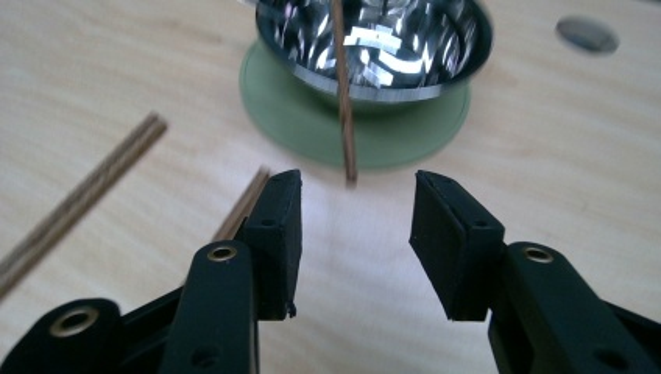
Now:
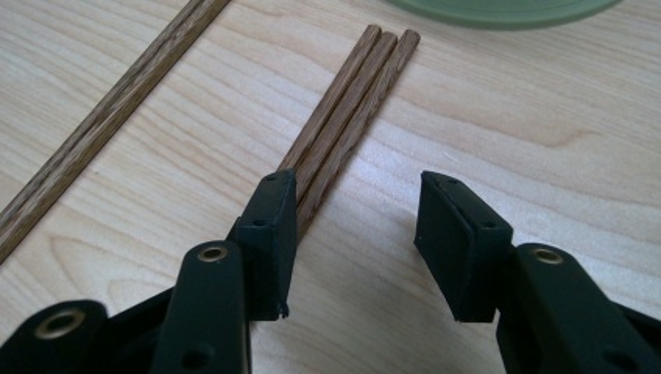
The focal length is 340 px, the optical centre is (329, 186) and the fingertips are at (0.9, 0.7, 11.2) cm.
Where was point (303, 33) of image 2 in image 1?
[214, 168]
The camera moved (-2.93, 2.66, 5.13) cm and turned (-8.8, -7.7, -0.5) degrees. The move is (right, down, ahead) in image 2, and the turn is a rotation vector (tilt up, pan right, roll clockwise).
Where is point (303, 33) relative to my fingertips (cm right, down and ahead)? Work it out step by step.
Match in image 1: (214, 168)
Lens distortion: small
With the camera's turn undone = (214, 168) rotated by (8.8, 7.7, 0.5) degrees = (262, 116)
Disparity in y = 116 - 33 = 83 px
Pixels from centre = 116 - 186 = -70 px
Depth = (focal length * move down - pixels from centre * move ahead) / disparity = (340 * 2.66 - (-70) * 5.13) / 83 = (904.4 - (-359.1)) / 83 = 1263.5 / 83 = 15.2 cm
Right of the camera = (x - centre x) * depth / focal length = (303 - 329) * 15.2 / 340 = -1.2 cm
Down from the camera = (y - centre y) * depth / focal length = (33 - 186) * 15.2 / 340 = -6.8 cm
From the fingertips = (right, down, depth) - fingertips = (-1.2, -6.8, 15.2) - (0.9, 0.7, 11.2) = (-2.1, -7.5, 4.0) cm
Would closing now pinch that exact spot? no
